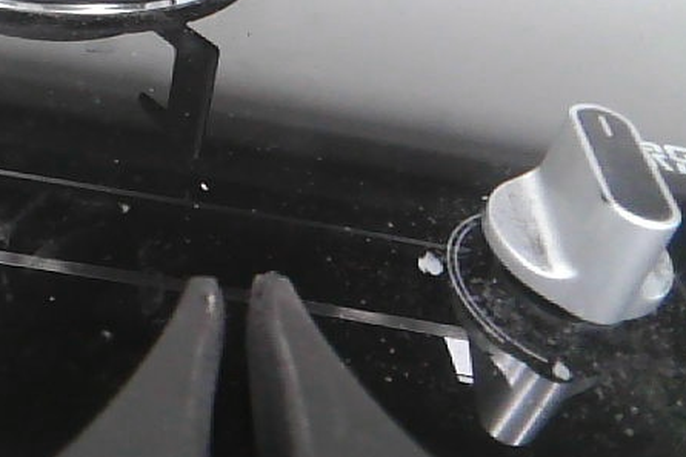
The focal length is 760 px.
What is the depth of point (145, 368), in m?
0.081
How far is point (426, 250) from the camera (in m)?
0.188
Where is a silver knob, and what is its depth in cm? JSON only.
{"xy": [583, 225], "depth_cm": 16.1}
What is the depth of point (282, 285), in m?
0.101
